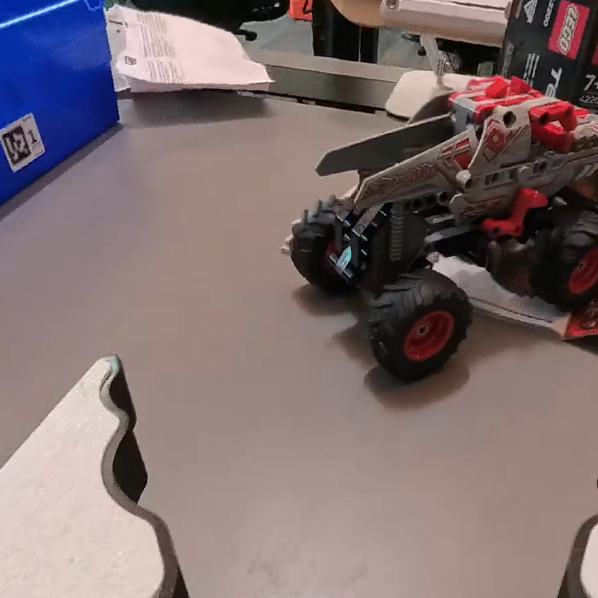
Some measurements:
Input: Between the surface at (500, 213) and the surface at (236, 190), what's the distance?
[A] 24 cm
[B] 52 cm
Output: [A] 24 cm
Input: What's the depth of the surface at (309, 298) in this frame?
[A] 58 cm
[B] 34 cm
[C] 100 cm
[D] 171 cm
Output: [B] 34 cm
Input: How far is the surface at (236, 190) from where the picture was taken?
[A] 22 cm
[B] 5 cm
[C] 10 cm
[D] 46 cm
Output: [D] 46 cm
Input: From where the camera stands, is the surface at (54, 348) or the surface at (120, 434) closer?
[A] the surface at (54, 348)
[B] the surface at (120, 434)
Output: [B] the surface at (120, 434)
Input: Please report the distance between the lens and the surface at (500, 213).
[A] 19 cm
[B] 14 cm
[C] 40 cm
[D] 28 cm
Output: [D] 28 cm
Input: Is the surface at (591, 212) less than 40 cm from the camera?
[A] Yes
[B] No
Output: [A] Yes
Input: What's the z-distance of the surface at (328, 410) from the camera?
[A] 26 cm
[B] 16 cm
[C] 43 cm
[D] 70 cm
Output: [A] 26 cm
